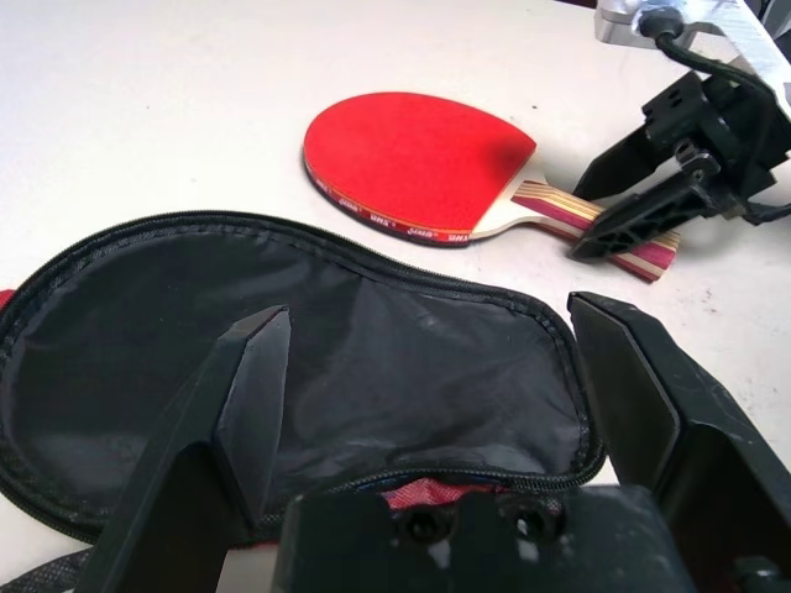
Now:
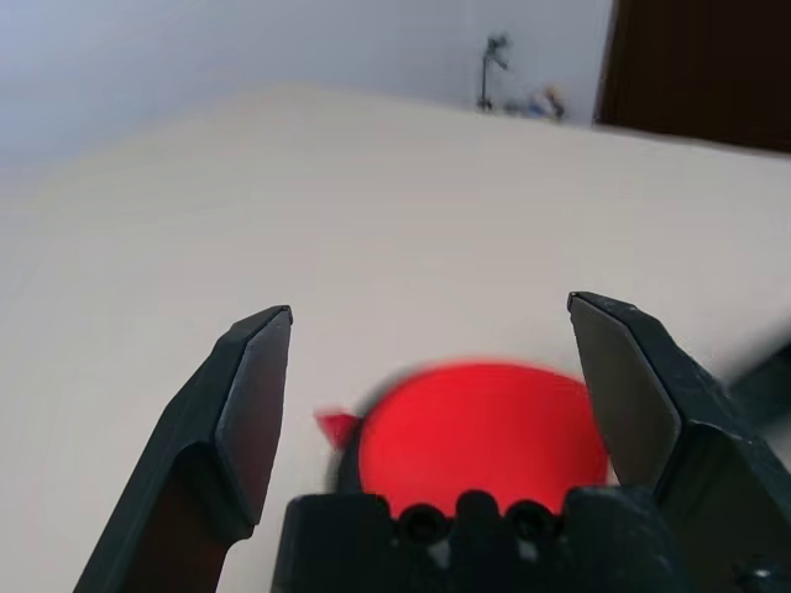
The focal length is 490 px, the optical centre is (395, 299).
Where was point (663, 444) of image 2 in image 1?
on the gripper
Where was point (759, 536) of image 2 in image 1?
on the gripper
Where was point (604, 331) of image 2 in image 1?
on the gripper
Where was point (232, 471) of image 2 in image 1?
on the gripper
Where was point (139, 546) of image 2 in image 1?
on the gripper
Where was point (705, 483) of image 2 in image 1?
on the gripper
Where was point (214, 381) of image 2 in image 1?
on the gripper
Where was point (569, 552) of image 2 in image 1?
on the gripper
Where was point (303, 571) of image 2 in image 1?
on the gripper
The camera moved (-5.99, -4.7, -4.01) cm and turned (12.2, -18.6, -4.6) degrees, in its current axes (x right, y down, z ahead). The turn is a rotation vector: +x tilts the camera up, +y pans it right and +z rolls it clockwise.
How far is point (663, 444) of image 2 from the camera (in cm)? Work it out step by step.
In image 1: it moves with the camera, so can't triangulate
Estimated depth ≈ 8.0 cm
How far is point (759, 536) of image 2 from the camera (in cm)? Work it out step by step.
In image 1: it moves with the camera, so can't triangulate
Estimated depth ≈ 6.5 cm
